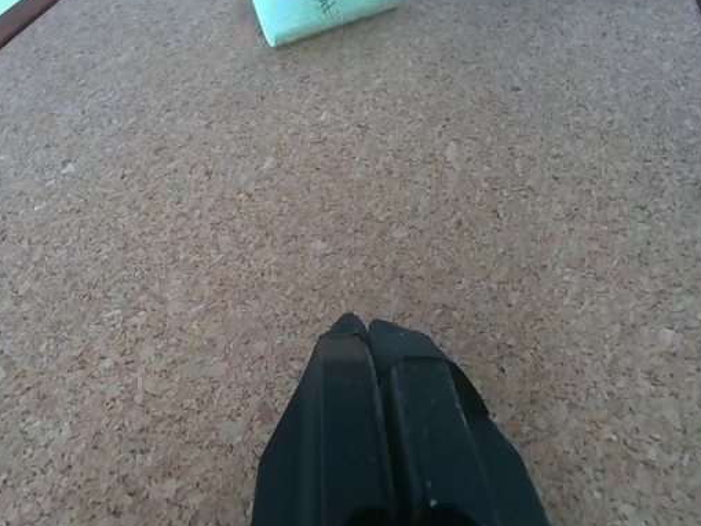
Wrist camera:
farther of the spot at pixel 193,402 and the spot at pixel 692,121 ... spot at pixel 692,121
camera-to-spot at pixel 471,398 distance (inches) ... 3
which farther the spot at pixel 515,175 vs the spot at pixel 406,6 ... spot at pixel 406,6
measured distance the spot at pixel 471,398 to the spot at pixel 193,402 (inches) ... 2
